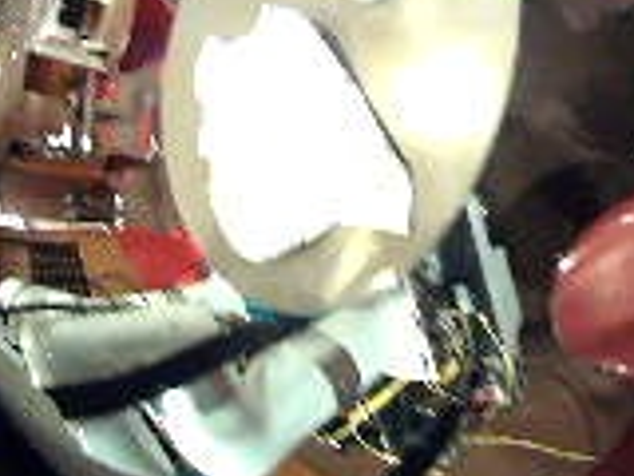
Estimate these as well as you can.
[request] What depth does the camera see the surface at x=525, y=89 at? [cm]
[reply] 70.6
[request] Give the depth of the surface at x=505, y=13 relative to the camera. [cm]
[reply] 17.5
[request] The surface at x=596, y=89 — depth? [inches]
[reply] 21.6
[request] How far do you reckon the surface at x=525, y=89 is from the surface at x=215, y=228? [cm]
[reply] 94.8
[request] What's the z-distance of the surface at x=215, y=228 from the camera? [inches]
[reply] 24.7
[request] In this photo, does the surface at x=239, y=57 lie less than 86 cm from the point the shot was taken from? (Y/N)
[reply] Y
